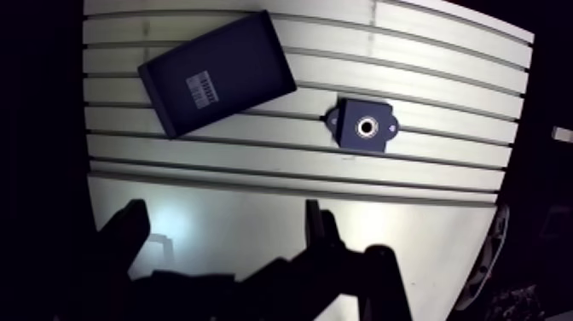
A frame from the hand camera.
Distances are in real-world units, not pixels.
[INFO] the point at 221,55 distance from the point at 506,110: 51 centimeters
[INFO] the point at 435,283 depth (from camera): 63 centimeters
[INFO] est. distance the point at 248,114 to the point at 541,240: 241 centimeters
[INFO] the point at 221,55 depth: 46 centimeters
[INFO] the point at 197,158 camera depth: 52 centimeters
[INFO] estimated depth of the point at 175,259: 59 centimeters
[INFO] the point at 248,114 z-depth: 50 centimeters
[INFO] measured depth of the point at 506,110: 49 centimeters
